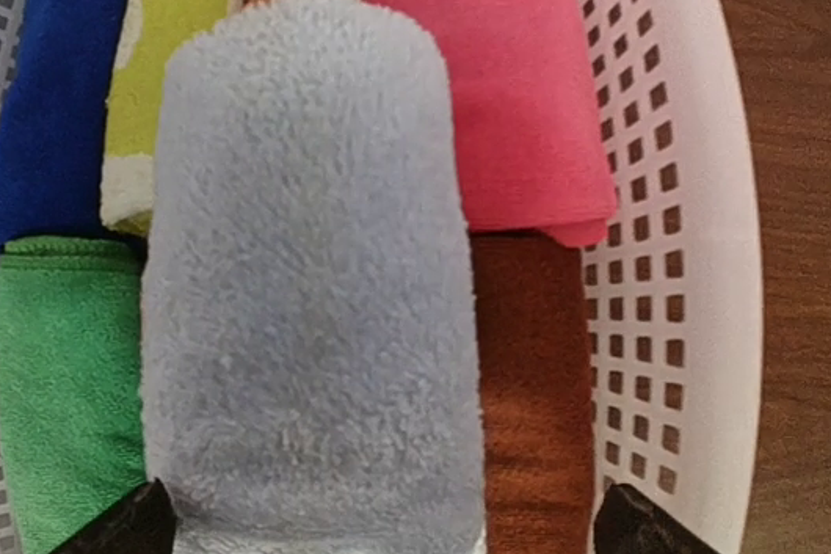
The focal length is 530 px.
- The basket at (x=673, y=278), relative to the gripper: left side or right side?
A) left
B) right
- B
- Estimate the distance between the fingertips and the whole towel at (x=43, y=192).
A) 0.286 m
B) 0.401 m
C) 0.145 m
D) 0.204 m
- C
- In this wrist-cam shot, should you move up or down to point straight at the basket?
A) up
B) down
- A
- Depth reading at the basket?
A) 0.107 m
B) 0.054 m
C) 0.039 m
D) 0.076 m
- A
